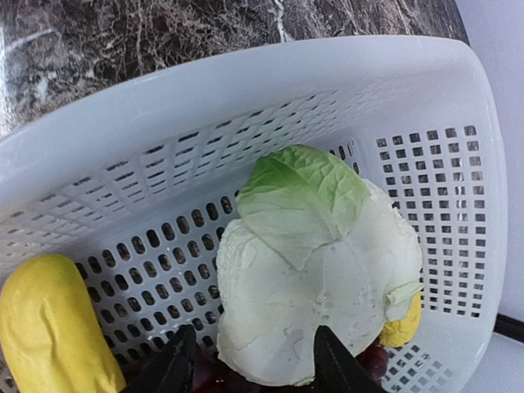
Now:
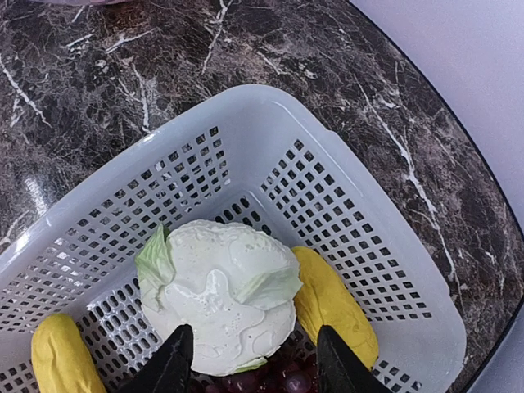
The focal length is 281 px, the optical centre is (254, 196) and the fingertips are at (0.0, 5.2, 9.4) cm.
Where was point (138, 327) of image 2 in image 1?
[183, 282]
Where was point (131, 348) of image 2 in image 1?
[163, 311]
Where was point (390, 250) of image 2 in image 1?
[487, 255]
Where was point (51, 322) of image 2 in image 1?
[43, 276]
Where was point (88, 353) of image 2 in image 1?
[95, 317]
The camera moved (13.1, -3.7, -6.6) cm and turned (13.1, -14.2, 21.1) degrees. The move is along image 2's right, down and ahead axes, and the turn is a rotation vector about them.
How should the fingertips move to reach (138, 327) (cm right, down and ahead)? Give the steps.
In image 1: (183, 282)
Lens distortion: too large to triangulate
Depth ≈ 21.7 cm
Right of the camera ≈ -10.3 cm
Down from the camera ≈ 11.6 cm
From the fingertips = (right, down, depth) - fingertips = (-10.3, 11.6, 21.7) - (0.0, 5.2, 9.4) = (-10.3, 6.4, 12.3) cm
Between the fingers? no
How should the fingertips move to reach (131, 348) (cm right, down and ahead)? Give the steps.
In image 1: (163, 311)
Lens distortion: too large to triangulate
Depth ≈ 21.1 cm
Right of the camera ≈ -11.1 cm
Down from the camera ≈ 13.6 cm
From the fingertips = (right, down, depth) - fingertips = (-11.1, 13.6, 21.1) - (0.0, 5.2, 9.4) = (-11.1, 8.4, 11.7) cm
Between the fingers? no
